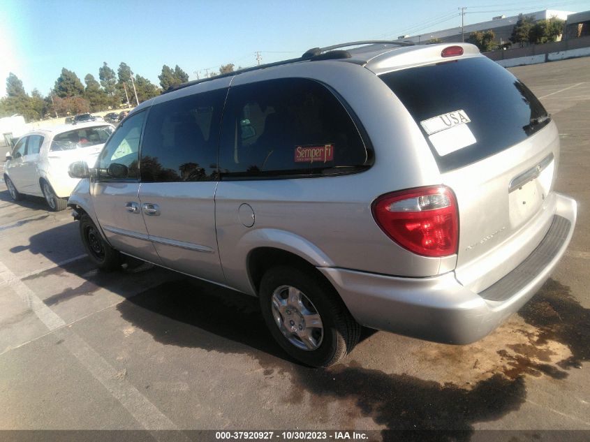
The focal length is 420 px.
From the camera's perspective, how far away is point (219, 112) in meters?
2.98

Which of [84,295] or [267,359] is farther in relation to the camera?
[84,295]

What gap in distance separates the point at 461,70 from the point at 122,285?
13.2 feet

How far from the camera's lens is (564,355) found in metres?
2.61

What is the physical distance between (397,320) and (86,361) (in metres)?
2.54

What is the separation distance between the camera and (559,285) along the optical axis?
3391mm

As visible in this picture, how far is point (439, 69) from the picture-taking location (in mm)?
2438

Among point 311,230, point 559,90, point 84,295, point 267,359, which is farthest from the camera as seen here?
point 559,90

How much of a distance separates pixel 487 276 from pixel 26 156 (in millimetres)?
10289

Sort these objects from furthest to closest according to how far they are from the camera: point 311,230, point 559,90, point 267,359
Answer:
point 559,90, point 267,359, point 311,230

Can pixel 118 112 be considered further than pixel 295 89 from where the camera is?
Yes

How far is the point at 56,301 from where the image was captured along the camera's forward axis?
14.8ft

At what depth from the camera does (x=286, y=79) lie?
2.57 meters

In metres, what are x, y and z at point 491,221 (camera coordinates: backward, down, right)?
(-2.17, 0.00, 1.03)

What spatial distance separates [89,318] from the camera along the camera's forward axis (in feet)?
13.2

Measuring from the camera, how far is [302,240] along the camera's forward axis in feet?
7.86

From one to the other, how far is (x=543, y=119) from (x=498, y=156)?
0.93 metres

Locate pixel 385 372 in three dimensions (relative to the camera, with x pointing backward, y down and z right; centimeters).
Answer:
(-269, 98, 59)

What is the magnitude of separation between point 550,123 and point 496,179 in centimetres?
118

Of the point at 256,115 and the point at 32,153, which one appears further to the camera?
the point at 32,153

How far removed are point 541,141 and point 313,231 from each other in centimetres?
157

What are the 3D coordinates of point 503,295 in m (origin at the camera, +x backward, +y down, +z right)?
(-2.18, 0.39, 1.09)

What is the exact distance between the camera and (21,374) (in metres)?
3.24
